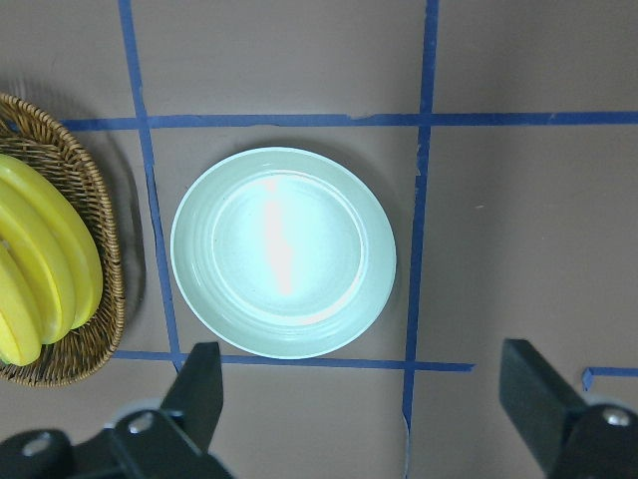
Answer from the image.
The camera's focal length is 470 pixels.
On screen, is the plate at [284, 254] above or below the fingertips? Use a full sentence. In the image, the plate at [284, 254] is above the fingertips.
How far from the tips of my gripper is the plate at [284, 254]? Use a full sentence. From the end effector fingertips to the plate it is 26.8 cm.
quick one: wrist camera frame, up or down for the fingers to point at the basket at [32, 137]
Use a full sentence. For the fingers to point right at the basket, the wrist-cam view says move up.
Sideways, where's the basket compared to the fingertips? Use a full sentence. The off-center distance of the basket from the gripper centerline is 27.0 cm left.
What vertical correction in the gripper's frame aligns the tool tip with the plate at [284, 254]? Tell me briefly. The gripper should go 3.1 cm down.
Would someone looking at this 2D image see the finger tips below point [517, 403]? No.
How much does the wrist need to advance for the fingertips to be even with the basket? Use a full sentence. The approach-axis offset between the TCP and the basket is 25.4 cm.
